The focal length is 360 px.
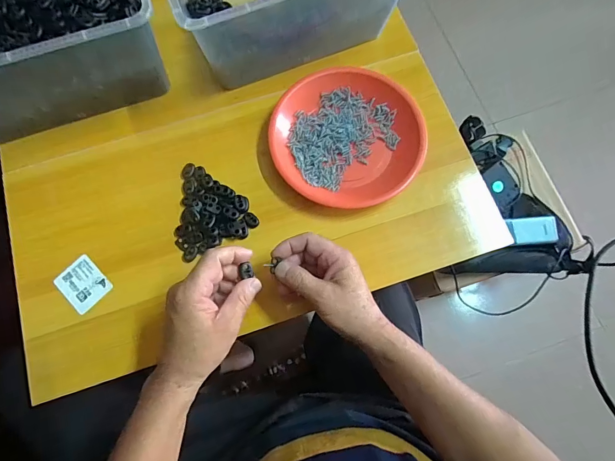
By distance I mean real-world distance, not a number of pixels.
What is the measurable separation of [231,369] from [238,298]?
0.472 m

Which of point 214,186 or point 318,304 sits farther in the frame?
point 214,186

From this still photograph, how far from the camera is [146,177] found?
19.64 inches

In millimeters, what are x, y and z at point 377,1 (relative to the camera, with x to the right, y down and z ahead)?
(89, -296, 476)

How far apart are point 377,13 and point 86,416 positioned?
64.2 centimetres

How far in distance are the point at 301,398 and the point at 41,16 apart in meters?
0.566

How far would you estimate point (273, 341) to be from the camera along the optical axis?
957 mm

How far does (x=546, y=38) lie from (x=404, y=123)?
1084mm

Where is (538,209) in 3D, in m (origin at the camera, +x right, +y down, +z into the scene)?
(0.468, -0.042, 0.763)

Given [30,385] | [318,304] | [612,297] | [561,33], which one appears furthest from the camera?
[561,33]

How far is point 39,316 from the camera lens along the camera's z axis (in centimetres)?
42.0

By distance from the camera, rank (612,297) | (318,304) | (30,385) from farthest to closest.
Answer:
(612,297) → (30,385) → (318,304)

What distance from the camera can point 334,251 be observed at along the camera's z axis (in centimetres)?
37.9

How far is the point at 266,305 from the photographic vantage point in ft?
1.403

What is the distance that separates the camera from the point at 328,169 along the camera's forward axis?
470 mm

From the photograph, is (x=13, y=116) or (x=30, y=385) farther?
(x=13, y=116)

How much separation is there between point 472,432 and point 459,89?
3.604 feet

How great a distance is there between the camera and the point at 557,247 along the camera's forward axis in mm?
703

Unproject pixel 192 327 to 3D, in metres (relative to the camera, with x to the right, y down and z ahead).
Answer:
(-0.104, 0.087, 0.324)

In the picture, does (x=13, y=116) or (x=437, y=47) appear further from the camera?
(x=437, y=47)

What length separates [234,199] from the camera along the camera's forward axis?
0.452m

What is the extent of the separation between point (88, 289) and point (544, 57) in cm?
147.7

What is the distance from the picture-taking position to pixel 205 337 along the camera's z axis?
0.326 metres
